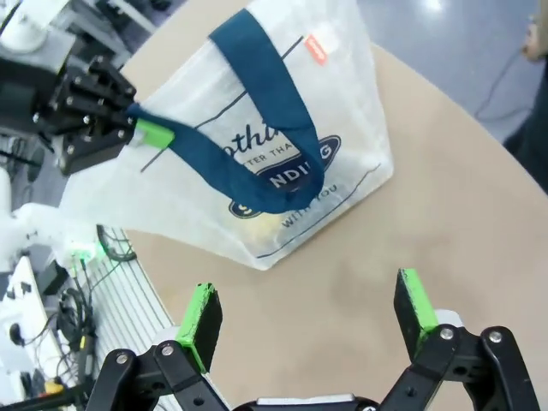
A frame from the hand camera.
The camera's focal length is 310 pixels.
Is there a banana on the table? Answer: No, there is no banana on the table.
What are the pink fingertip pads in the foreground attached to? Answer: The pads are green, on black gripper fingers
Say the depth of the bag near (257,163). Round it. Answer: 29 cm
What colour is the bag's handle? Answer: Dark blue
